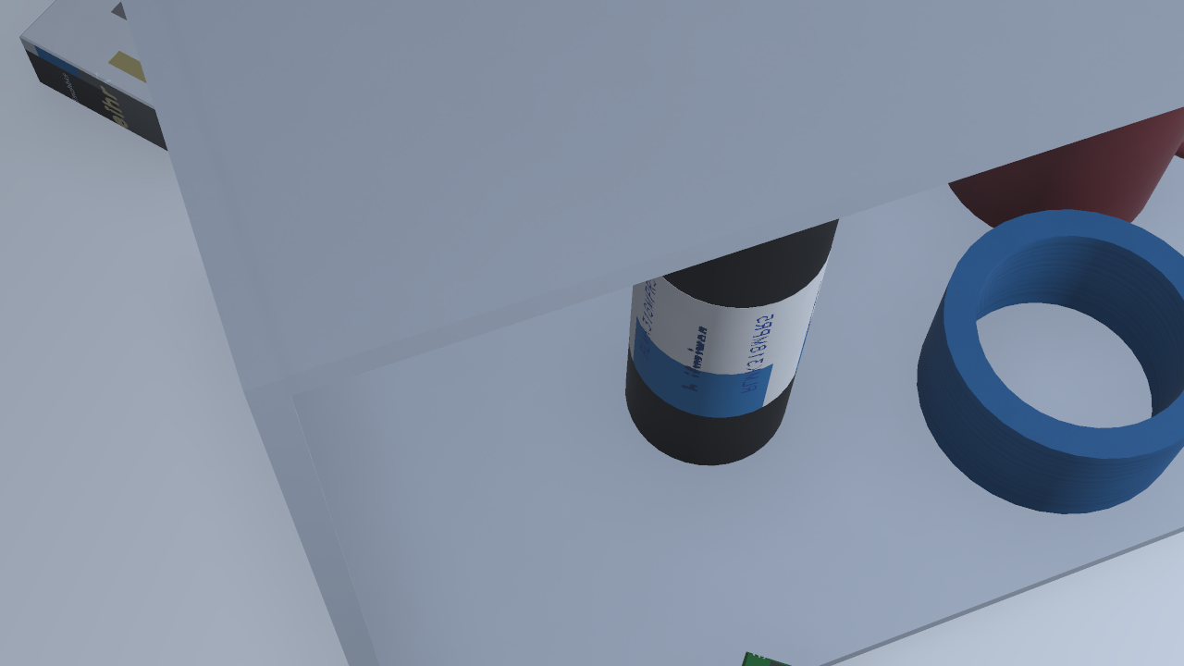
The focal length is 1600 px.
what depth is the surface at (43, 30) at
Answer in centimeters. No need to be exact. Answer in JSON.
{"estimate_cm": 64}

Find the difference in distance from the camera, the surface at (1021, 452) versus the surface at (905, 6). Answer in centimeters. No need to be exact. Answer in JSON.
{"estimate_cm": 26}

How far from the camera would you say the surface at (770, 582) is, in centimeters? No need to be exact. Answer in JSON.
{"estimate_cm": 56}

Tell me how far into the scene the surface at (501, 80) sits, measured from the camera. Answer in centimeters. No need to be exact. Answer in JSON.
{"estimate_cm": 28}

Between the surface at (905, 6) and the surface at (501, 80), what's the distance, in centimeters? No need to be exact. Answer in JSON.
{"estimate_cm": 7}

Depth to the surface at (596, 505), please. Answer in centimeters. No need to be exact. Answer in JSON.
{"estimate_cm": 57}

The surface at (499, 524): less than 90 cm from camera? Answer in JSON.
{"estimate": true}

